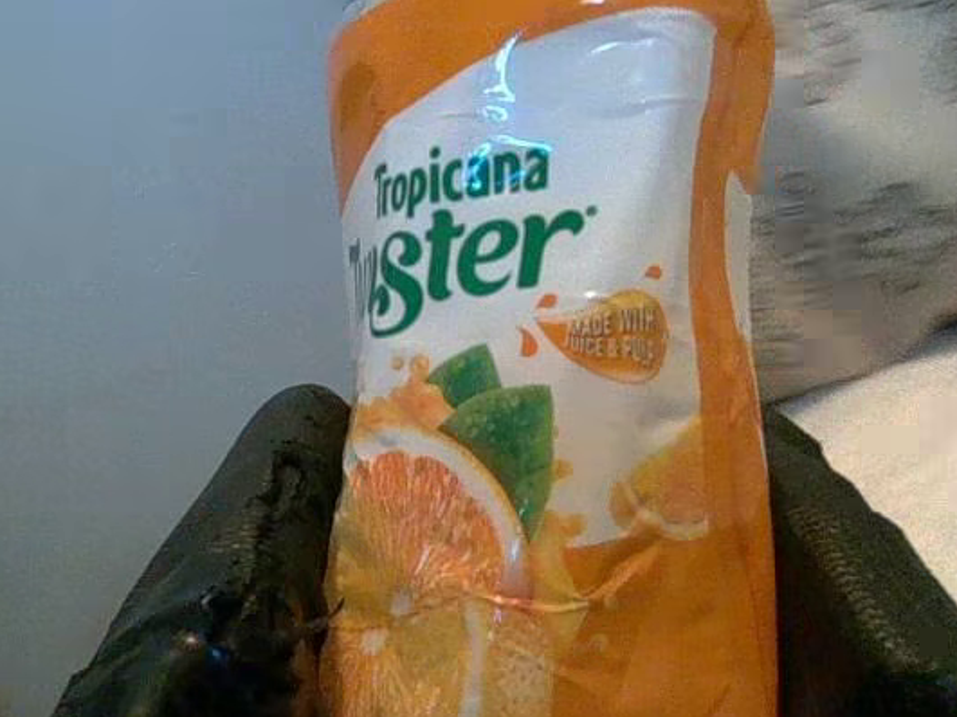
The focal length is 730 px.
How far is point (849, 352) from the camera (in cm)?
44.6
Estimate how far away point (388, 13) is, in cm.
7.5
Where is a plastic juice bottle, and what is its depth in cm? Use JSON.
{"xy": [552, 575], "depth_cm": 6.2}
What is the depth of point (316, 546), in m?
0.07
